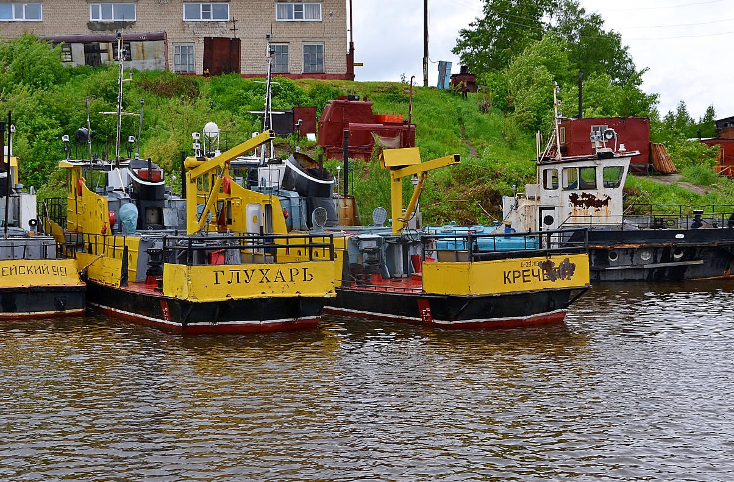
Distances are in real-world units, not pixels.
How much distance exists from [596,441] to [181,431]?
5611mm

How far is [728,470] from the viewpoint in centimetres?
1062

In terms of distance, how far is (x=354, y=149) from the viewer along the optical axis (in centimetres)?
4030

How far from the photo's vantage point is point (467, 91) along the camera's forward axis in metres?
53.9

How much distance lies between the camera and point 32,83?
43.8 metres

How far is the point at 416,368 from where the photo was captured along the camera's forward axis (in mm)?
15786

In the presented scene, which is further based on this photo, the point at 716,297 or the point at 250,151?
the point at 250,151

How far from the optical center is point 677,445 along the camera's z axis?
11.5 metres

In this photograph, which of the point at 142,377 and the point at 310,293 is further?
the point at 310,293

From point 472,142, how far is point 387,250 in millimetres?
25324

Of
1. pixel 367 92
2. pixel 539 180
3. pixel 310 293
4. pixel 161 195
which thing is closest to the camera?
pixel 310 293

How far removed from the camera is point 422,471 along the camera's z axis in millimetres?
10542

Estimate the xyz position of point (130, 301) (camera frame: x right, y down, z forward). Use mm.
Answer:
(-5573, 1424, 20392)

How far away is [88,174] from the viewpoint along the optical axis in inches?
1075

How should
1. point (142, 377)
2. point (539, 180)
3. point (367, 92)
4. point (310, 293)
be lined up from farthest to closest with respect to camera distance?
point (367, 92)
point (539, 180)
point (310, 293)
point (142, 377)

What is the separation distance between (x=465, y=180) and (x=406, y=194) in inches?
135

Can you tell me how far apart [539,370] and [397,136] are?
27180 mm

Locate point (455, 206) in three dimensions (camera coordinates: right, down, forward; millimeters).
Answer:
(3704, -1429, 36625)

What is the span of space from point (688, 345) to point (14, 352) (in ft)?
44.4

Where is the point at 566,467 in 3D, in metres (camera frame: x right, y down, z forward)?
(2.42, 2.76, 10.73)

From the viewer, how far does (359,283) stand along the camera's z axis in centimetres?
2134

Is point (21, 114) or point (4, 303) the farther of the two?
point (21, 114)

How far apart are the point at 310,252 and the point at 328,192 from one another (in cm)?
399
